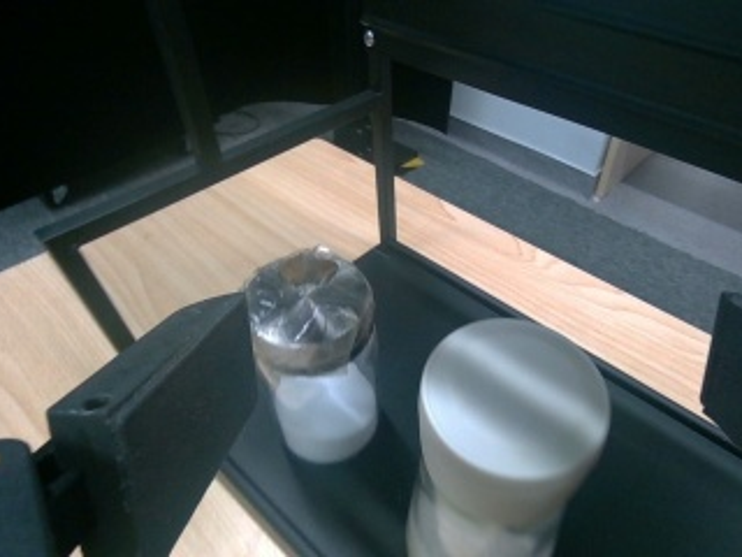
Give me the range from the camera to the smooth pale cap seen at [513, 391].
About 14.0 cm
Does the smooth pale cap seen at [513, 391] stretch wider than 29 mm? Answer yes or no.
Yes
